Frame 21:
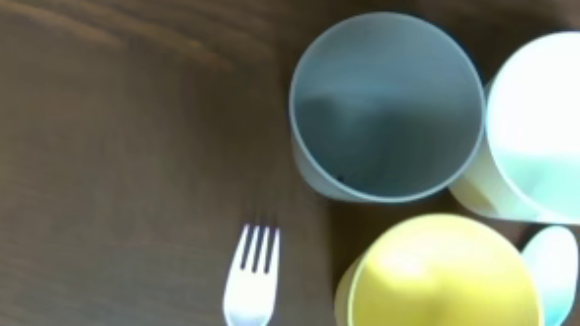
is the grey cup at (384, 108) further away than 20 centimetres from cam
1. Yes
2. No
1
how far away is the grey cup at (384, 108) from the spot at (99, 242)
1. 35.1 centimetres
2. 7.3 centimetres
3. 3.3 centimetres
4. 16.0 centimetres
4
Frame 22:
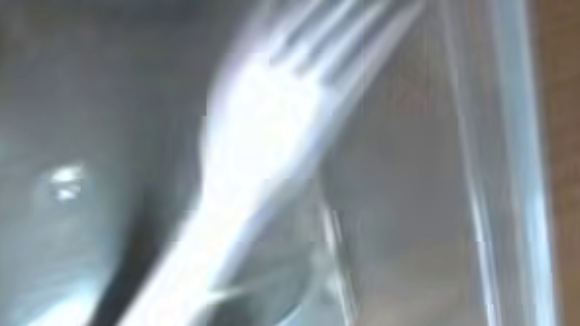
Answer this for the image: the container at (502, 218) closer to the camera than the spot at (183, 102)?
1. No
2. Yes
1
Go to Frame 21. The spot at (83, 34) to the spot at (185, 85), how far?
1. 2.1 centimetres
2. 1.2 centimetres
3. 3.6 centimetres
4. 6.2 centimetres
4
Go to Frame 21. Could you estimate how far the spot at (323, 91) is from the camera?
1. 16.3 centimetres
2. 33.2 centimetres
2
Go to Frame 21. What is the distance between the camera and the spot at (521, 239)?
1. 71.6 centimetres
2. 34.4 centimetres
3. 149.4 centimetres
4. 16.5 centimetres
2
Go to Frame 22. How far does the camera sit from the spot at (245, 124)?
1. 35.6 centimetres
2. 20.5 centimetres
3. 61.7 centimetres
2
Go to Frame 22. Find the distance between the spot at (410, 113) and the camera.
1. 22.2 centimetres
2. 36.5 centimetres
1
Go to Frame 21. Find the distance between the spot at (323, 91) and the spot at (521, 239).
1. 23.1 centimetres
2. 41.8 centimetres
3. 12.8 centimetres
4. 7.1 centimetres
3
